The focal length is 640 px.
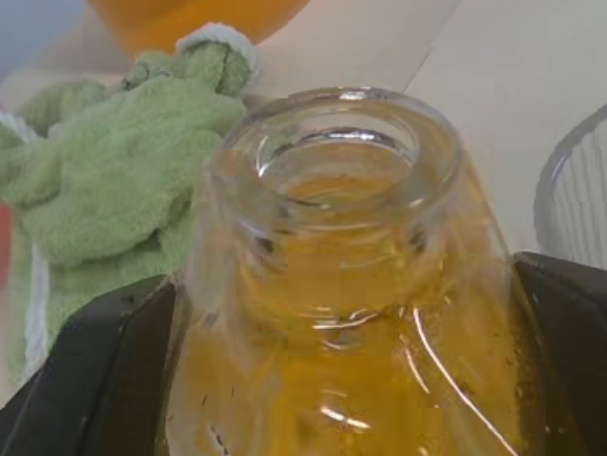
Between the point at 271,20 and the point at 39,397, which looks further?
the point at 271,20

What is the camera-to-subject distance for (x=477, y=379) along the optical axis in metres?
0.081

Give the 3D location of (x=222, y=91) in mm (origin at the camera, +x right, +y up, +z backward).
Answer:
(-42, 71, -330)

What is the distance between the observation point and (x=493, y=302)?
0.091m

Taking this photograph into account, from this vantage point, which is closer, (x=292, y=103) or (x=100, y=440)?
(x=100, y=440)

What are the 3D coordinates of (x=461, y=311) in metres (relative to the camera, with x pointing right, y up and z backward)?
(0.022, -0.011, -0.088)

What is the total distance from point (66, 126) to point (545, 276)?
0.885ft

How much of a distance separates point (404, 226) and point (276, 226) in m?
0.018

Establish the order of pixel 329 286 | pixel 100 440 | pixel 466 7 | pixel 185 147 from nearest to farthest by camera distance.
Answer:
pixel 100 440
pixel 329 286
pixel 185 147
pixel 466 7

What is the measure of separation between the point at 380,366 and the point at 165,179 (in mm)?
214

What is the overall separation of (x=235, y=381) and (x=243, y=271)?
16 mm

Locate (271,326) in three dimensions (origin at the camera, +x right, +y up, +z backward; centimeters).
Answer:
(-0.4, -1.3, -8.6)

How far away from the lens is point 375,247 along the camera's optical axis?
0.088 meters

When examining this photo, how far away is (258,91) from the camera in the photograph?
0.377 metres

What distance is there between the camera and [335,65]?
361 millimetres

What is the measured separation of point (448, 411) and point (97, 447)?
4.1 centimetres

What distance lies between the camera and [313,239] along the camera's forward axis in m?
0.087

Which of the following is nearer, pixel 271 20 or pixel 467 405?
pixel 467 405

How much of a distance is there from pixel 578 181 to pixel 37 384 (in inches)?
4.15

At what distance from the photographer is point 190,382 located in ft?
0.279

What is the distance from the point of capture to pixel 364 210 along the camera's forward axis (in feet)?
0.291

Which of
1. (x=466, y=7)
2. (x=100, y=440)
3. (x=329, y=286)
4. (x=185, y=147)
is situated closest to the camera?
(x=100, y=440)

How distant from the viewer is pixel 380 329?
84 mm
